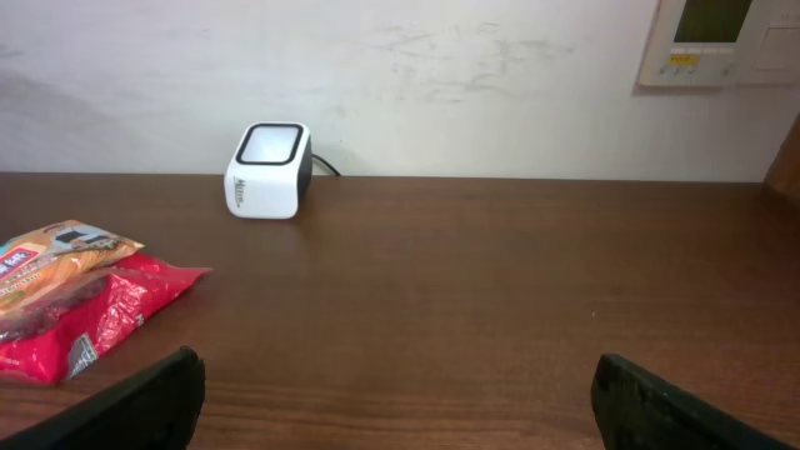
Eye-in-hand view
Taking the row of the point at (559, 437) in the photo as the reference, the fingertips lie above it.
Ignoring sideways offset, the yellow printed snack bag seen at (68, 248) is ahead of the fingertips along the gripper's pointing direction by 25 centimetres.
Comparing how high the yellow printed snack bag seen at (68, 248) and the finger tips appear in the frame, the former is higher.
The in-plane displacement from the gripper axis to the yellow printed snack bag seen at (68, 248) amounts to 30 centimetres left and 10 centimetres down.
